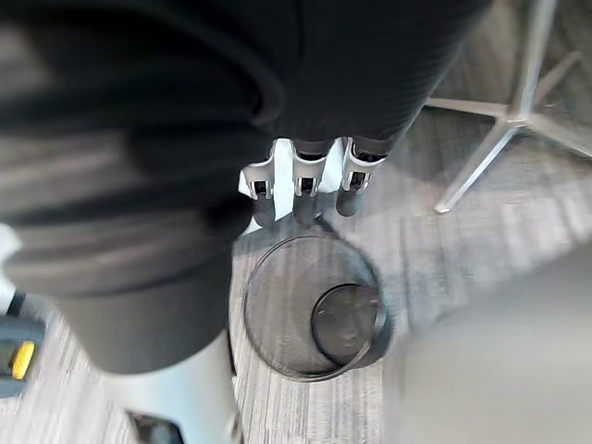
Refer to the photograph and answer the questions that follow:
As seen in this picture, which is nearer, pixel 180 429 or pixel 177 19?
pixel 177 19

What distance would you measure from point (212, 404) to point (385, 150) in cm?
9.5

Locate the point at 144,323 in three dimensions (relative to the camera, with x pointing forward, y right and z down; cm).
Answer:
(5.6, -2.9, 1.8)

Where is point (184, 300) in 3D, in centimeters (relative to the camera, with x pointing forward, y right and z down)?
(5.9, -2.2, 1.4)

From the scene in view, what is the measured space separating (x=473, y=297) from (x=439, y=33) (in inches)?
22.47

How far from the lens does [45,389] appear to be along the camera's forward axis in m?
1.041

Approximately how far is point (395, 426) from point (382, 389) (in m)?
0.059

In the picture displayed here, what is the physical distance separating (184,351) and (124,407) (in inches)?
0.86

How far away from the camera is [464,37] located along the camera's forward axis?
56 mm

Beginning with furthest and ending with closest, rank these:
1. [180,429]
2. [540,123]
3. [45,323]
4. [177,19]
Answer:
[45,323], [540,123], [180,429], [177,19]

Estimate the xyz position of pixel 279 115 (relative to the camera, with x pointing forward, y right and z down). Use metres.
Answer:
(0.063, -0.002, -0.027)

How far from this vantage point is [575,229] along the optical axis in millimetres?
468

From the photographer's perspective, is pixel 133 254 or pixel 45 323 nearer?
pixel 133 254

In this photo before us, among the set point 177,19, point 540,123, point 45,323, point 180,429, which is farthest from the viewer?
point 45,323

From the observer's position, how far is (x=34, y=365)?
3.469 ft

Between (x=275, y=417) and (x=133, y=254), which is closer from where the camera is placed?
(x=133, y=254)

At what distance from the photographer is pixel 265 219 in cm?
16.2

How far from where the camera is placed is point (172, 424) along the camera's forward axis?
0.063 metres

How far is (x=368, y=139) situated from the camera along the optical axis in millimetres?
86

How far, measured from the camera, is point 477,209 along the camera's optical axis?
55.2 centimetres

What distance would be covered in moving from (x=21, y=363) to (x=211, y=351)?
4.672 feet

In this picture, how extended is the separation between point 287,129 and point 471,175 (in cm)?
61.4

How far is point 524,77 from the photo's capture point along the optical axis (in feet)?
1.527
